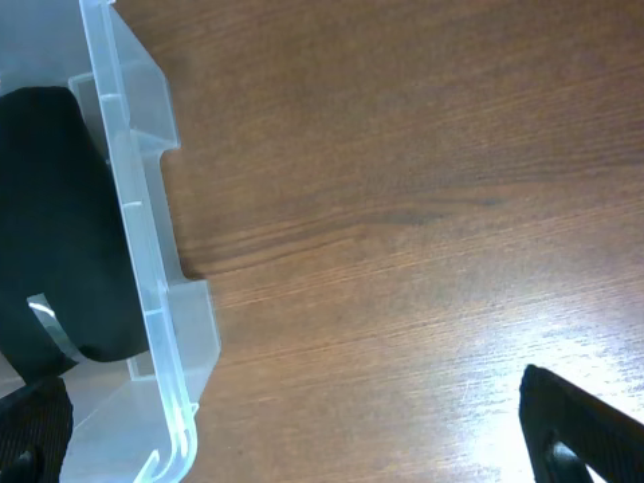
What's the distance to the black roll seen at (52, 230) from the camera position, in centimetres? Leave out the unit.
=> 25.1
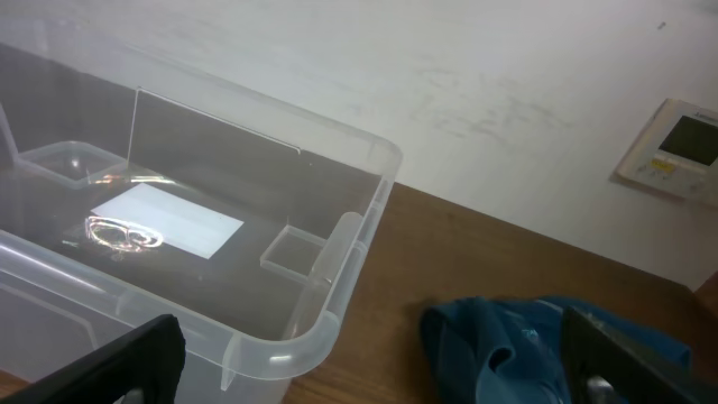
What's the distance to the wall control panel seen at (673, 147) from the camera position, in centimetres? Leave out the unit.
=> 52.3
